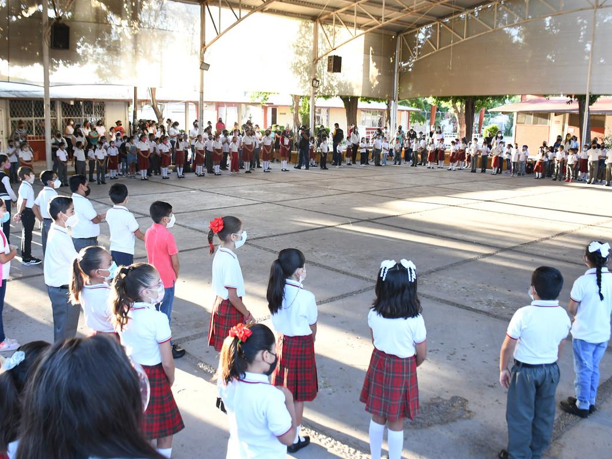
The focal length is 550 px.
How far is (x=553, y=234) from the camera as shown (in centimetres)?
975

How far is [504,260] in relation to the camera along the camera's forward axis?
789 centimetres

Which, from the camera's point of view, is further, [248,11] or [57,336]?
[248,11]

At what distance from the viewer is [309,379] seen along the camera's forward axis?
10.8ft

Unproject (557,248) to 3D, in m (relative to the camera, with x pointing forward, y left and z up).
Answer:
(8.64, -3.91, -0.30)

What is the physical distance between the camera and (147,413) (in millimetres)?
2797

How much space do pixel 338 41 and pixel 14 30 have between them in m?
12.3

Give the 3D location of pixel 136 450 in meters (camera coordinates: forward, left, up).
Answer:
(1.17, 0.37, -0.48)

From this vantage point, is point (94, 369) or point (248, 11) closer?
point (94, 369)

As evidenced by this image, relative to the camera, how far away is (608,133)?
1116 inches

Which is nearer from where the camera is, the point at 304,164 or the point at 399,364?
the point at 399,364

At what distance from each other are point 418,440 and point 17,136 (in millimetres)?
17619

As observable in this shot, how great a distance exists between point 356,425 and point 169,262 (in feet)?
6.21

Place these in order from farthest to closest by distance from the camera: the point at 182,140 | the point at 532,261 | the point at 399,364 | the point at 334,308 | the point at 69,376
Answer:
1. the point at 182,140
2. the point at 532,261
3. the point at 334,308
4. the point at 399,364
5. the point at 69,376

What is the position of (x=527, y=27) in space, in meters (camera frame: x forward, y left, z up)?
(20.30, -8.11, 7.42)

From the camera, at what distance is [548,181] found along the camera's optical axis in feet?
61.1

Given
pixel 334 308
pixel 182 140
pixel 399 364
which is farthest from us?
pixel 182 140

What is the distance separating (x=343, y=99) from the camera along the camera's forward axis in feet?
90.6

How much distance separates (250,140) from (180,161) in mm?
2658

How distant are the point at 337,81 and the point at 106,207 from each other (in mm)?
13986

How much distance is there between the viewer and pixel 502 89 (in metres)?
21.3

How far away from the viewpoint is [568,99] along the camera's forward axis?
1192 inches

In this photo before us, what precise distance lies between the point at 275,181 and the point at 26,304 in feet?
35.9
